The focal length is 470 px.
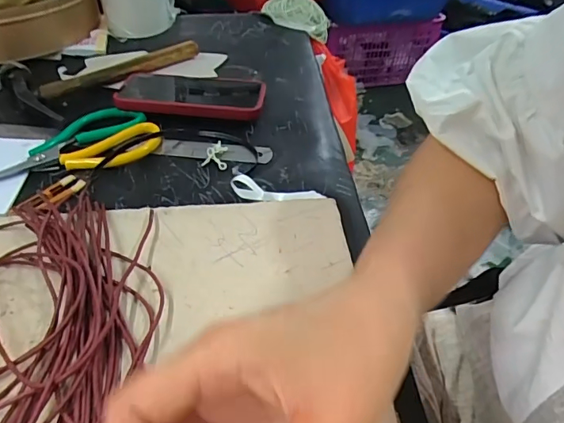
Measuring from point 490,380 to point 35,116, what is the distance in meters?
0.507

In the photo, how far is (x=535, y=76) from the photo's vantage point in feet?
0.896

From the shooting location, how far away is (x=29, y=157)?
458mm

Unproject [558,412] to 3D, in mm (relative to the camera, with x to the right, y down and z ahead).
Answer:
(130, 94, 230)

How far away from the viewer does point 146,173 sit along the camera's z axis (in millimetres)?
456

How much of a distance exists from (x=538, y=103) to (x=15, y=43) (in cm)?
61.3

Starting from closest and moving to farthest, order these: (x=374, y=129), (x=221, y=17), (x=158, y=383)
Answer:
(x=158, y=383), (x=221, y=17), (x=374, y=129)

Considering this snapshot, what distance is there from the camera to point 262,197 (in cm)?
42.0

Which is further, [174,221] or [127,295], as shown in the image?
[174,221]

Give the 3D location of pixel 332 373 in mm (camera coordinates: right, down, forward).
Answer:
(17, 56, 163)

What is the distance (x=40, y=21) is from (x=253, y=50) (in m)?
0.286

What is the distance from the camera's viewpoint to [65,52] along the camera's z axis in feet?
2.099

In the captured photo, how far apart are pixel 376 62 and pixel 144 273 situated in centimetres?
218.9

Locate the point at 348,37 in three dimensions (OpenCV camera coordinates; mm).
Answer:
(308, -815, 2231)

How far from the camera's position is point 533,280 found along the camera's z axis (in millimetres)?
284

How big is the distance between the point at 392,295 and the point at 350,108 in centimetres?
68.1

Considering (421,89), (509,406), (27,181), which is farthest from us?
(27,181)

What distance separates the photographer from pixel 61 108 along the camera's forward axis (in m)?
0.550

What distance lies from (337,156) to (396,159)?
1400mm

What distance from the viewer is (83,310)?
29.2cm

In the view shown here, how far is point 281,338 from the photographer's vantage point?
17.3 cm

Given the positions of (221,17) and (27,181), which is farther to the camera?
(221,17)

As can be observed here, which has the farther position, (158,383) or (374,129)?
(374,129)
